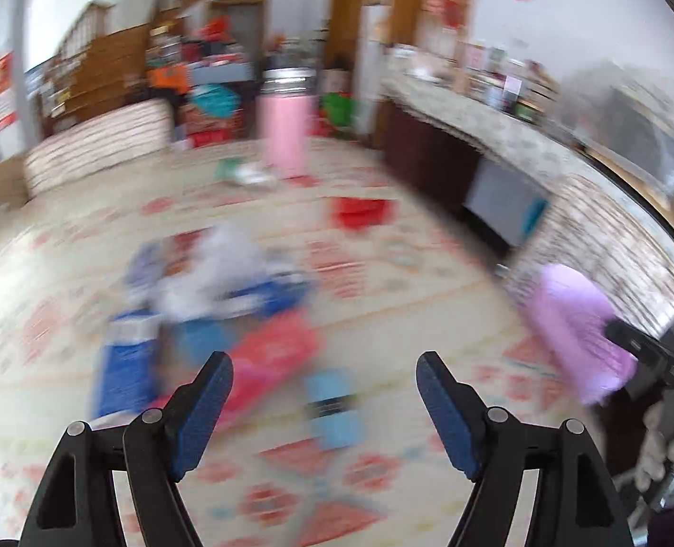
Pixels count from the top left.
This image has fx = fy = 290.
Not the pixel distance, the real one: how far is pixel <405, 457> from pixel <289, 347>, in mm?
About 125 millimetres apart.
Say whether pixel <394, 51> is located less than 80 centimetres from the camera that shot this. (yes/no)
No
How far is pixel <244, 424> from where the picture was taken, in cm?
About 19.2 centimetres from the camera.
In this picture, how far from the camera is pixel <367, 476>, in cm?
17.3 centimetres.
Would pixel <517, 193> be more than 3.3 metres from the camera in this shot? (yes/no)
No
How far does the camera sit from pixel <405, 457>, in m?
Depth: 0.186 metres.
